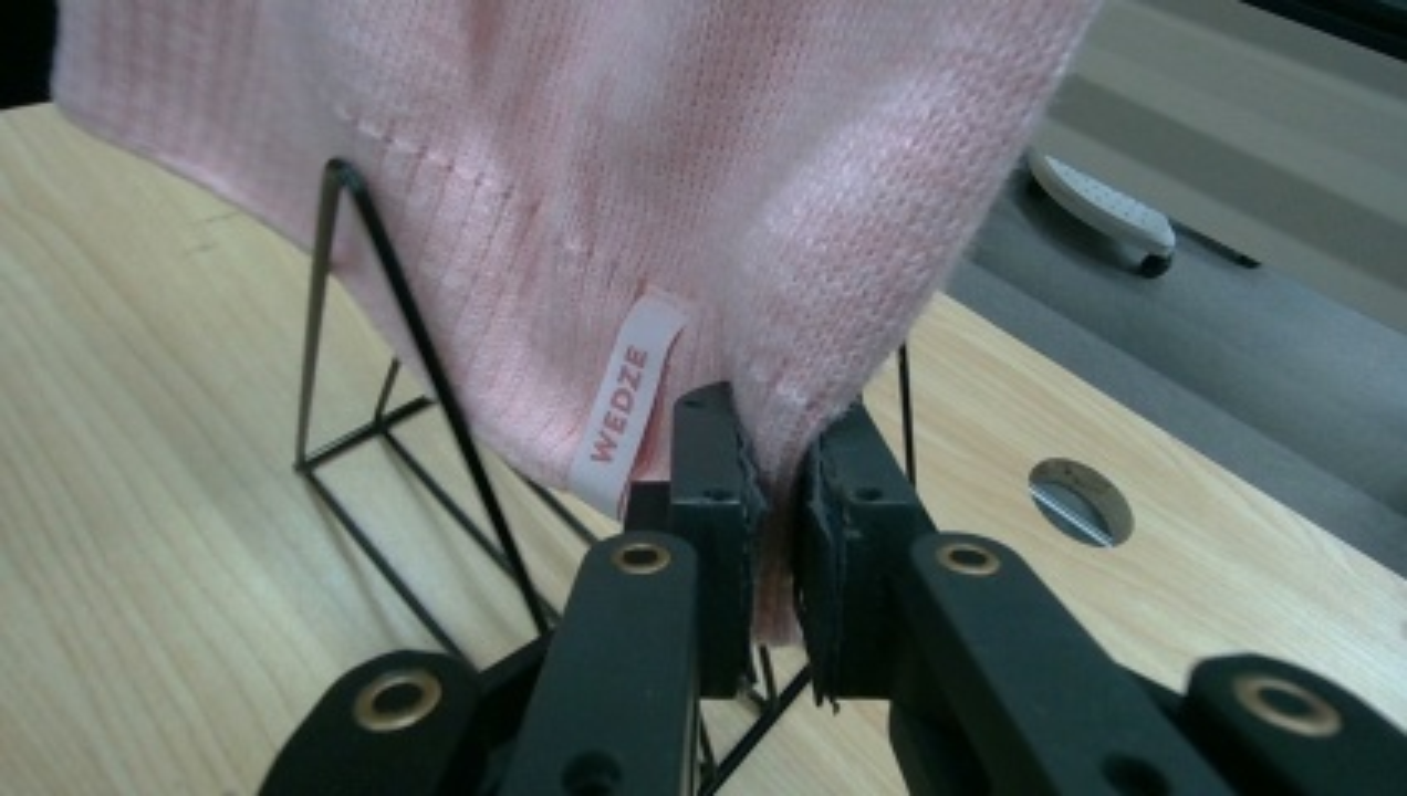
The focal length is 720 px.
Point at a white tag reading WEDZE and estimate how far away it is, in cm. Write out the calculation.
Pixel: (622, 406)
Opposite edges: (598, 394), (652, 412)
Span in the image = √((652 − 598)² + (412 − 394)²) = 57 px
Actual span ≈ 1.1 cm
Distance from the camera = focal length × actual span / span in the image = 720 × 1.1 / 57 = 13.9 cm
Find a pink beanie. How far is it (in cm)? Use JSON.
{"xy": [711, 164], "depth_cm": 10.8}
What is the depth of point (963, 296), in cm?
145.4
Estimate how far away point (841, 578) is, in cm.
7.7
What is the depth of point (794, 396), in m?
0.091
